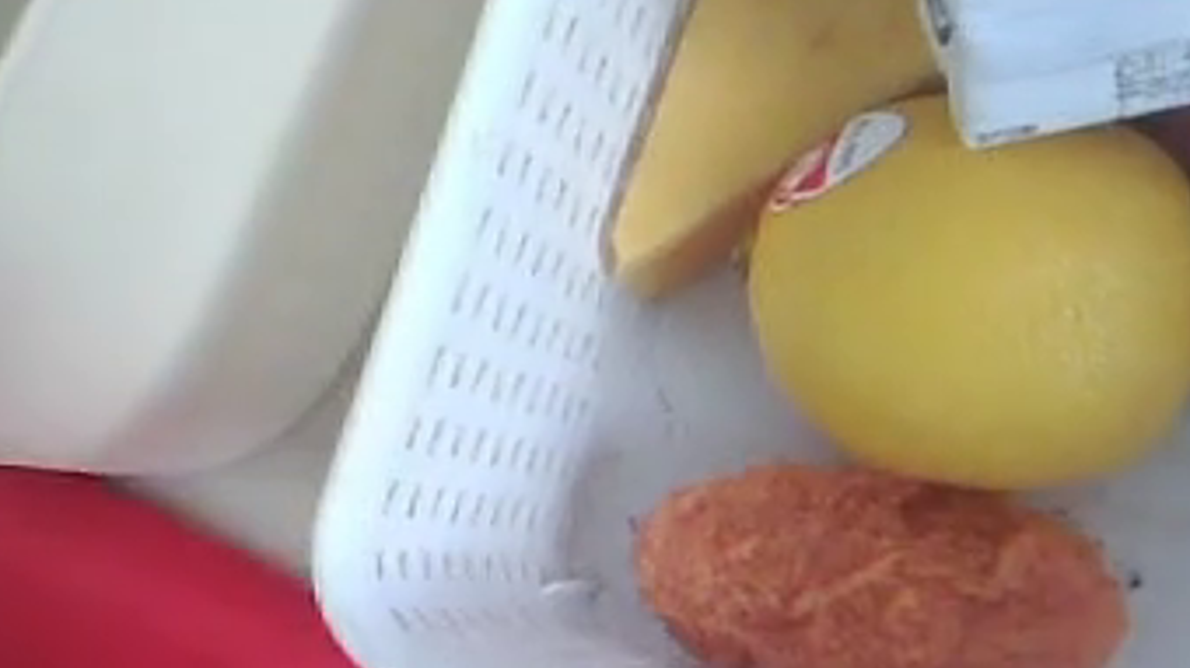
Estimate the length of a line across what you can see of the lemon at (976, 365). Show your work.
True size ≈ 4.9 cm
Edges: (958, 485), (1012, 146)
Size in pixels = sqrt((1012 - 958)^2 + (485 - 146)^2) = 343 px
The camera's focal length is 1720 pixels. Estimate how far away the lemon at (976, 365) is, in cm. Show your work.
Depth = focal length * true size / size in pixels = 1720 * 4.9 / 343 = 24.6 cm
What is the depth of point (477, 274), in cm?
24.1
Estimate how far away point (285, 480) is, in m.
0.328
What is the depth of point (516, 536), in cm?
28.3
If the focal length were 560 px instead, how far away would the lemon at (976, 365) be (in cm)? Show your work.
Depth = focal length * true size / size in pixels = 560 * 4.9 / 343 = 8.0 cm
